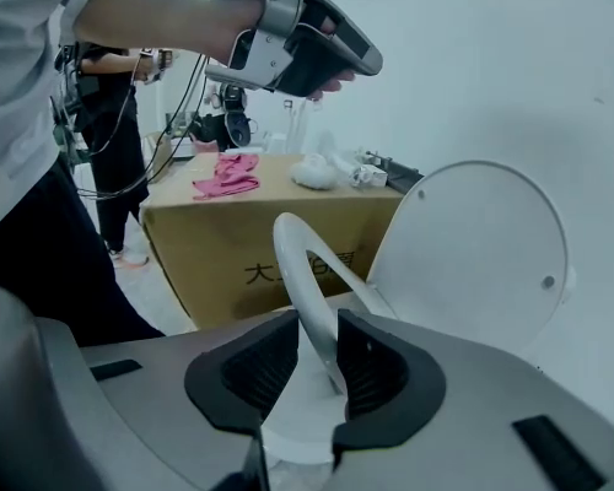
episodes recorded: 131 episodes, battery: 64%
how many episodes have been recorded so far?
131 episodes have been recorded so far.
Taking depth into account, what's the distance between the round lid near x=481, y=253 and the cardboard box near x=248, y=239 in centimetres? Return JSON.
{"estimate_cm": 48.1}
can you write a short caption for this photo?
a gripper holds a white seat rim in a room with people and a cardboard box.
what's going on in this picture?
a gripper is closed around the rim of a white toilet-style seat with its lid up, while people with handheld gear stand near a big cardboard box.
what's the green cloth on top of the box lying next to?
the cloth is pink, not green, and it's near a white bundle.
